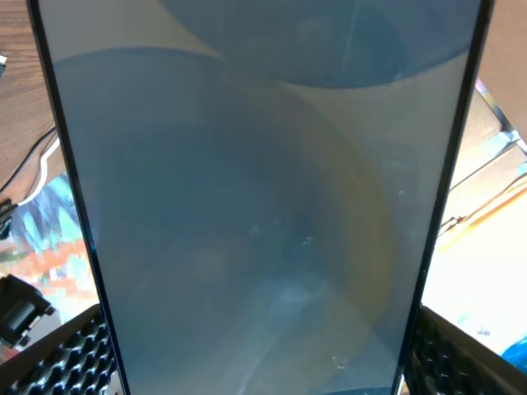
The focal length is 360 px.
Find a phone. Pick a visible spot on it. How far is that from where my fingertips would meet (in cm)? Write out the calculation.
Where the fingertips would meet: pixel (246, 324), depth ≈ 9.5 cm
Phone: pixel (260, 114), depth ≈ 6.8 cm
Forward = object depth − fingertip depth = 6.8 − 9.5 = -2.7 cm
Right of the fingertips ≈ 0.3 cm
Down from the fingertips ≈ -4.9 cm
Straight-line distance = √(forward² + right² + down²) = √((-2.7)² + 0.3² + (-4.9)²) = 5.6 cm
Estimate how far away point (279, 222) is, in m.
0.08
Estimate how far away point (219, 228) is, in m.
0.08
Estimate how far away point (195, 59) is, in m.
0.06
